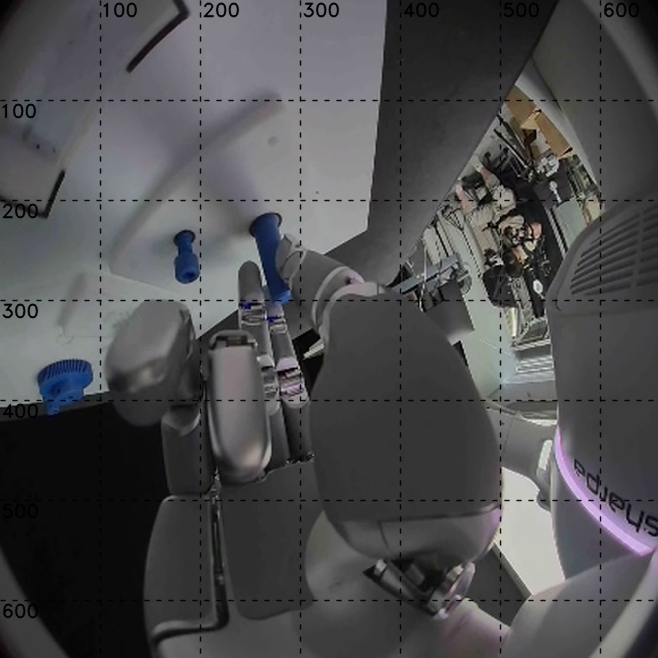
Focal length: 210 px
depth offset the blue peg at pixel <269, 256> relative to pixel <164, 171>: 55 millimeters
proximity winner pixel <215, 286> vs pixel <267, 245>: pixel <267, 245>
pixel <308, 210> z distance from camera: 149 millimeters
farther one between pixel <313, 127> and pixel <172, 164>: pixel <313, 127>
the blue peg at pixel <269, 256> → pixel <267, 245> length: 5 millimeters
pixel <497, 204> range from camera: 1916 millimeters
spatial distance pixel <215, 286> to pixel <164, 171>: 108 millimeters
